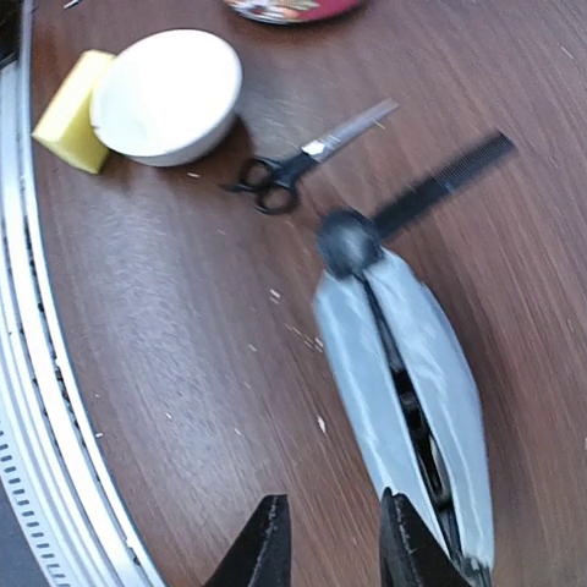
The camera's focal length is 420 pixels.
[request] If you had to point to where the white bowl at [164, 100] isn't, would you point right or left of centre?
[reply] right
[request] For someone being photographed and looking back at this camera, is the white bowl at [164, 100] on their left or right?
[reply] right
